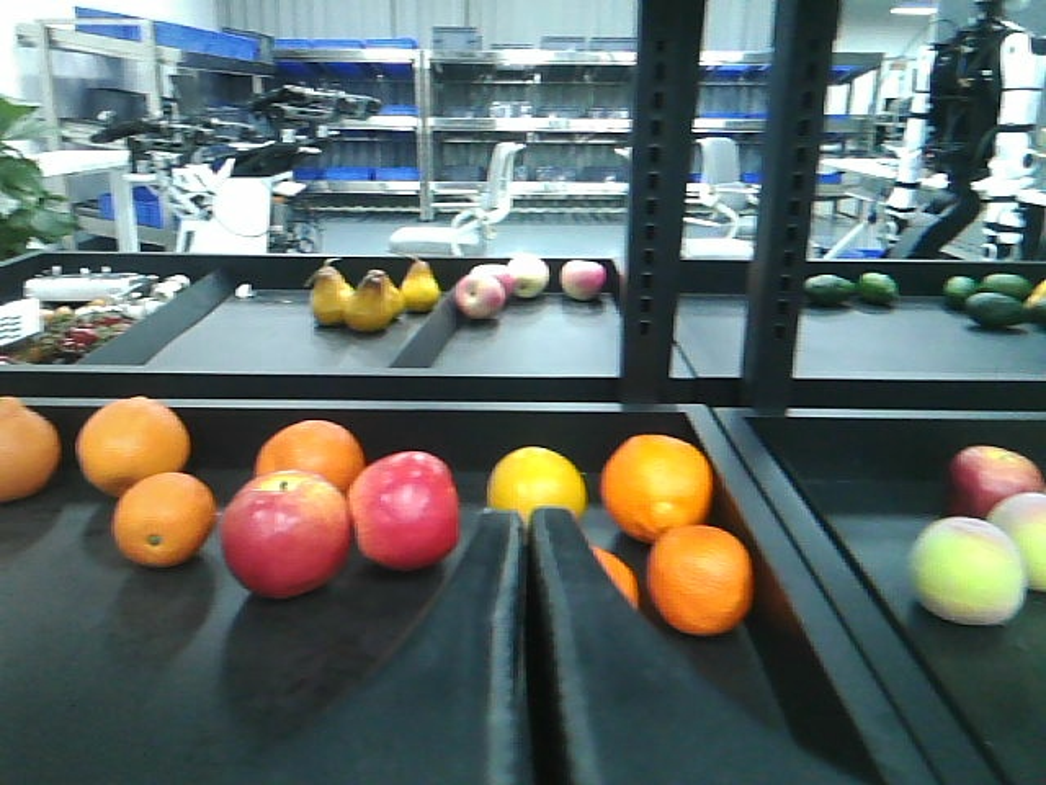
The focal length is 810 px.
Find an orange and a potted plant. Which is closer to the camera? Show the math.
Orange: pixel (698, 565), depth ≈ 55.4 cm
Potted plant: pixel (35, 213), depth ≈ 227.1 cm
Compare the depths: 55.4 < 227.1
Closer to the camera: orange
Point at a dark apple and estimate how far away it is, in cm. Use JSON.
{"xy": [986, 475], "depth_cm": 72.2}
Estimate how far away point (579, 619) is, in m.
0.086
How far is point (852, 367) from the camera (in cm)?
116.2
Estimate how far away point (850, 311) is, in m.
1.466
